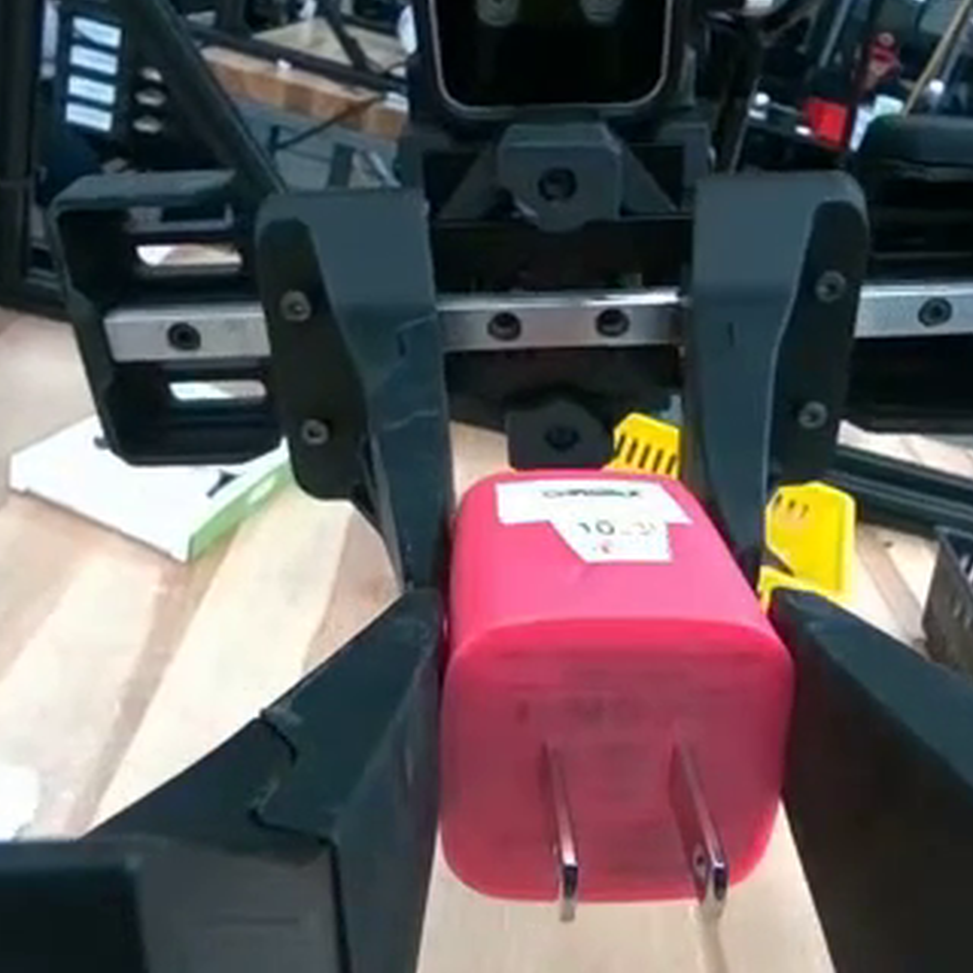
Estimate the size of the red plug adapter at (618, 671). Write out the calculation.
Real size ≈ 4.6 cm
Edge pixels: (602, 898), (633, 476)
Size in the image = √((633 - 602)² + (898 - 476)²) = 423 px
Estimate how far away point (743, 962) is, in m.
0.296
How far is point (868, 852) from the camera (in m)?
0.079
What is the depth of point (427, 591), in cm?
10.6
